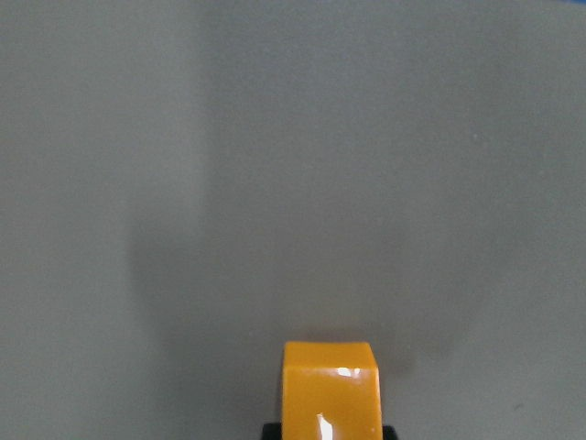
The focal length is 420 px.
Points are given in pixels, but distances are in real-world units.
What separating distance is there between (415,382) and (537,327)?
0.194 ft

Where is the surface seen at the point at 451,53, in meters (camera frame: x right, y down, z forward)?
(0.066, -0.069, 0.177)

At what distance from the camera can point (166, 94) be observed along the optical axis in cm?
18.3

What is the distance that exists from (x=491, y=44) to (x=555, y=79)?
0.031 meters

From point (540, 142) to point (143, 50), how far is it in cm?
17.4

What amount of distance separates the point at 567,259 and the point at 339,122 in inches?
4.54

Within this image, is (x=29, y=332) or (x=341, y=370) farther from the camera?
(x=29, y=332)

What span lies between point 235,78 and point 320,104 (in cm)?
3.8

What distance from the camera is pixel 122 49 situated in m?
0.181

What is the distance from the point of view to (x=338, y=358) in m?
0.149

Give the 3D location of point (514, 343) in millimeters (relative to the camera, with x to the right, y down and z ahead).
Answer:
(97, 55, 187)

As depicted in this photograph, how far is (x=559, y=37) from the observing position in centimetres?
17.4

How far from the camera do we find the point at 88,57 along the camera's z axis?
0.182 meters

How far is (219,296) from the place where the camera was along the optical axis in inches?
7.46

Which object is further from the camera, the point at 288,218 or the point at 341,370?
the point at 288,218

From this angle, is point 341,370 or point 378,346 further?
point 378,346

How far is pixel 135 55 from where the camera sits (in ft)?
0.594

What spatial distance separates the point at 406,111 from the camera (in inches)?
7.09

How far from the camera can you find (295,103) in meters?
0.181

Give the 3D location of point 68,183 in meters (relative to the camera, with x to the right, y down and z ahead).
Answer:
(-0.099, -0.015, 0.186)

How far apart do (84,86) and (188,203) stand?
6.7 cm
